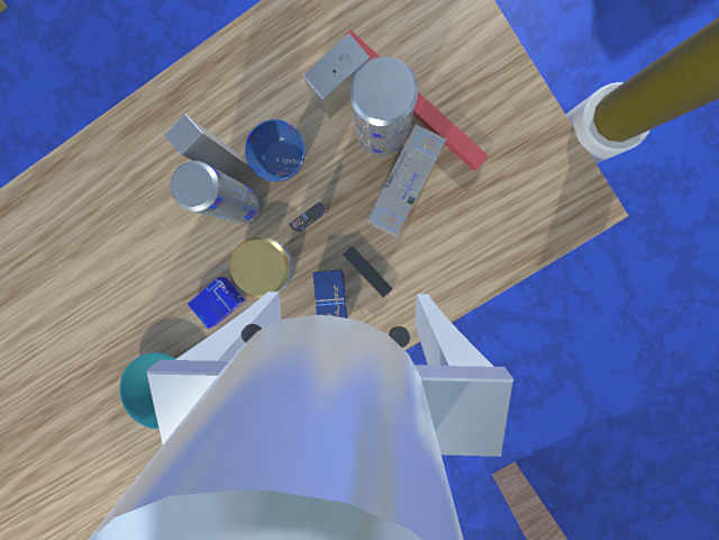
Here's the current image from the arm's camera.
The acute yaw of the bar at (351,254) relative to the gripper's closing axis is 46 deg.
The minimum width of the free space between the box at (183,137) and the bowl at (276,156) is 0.6 centimetres.
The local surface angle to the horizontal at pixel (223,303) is 0 deg.
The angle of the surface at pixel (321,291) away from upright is 90 deg.
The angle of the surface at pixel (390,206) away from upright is 90 deg.
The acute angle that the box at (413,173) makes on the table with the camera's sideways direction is 63 deg.
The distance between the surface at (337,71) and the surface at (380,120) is 11.6 centimetres.
